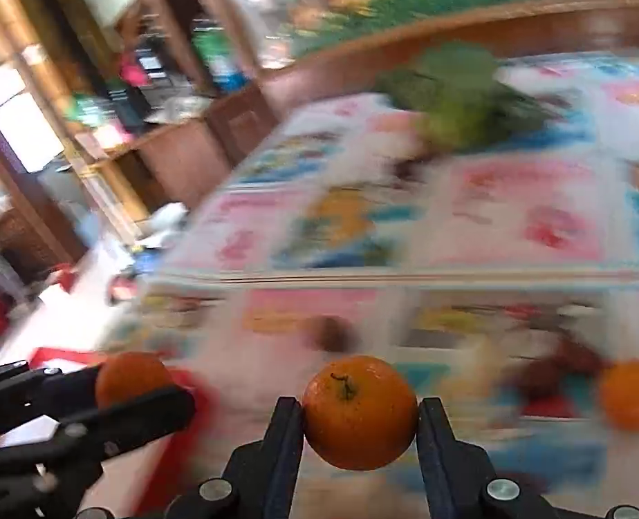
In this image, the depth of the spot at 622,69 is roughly 363 mm.
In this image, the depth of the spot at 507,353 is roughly 204 mm.
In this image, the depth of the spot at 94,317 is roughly 2385 mm.
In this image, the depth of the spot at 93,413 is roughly 122 mm.
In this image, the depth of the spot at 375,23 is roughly 1171 mm.
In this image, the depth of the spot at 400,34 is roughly 1108 mm.
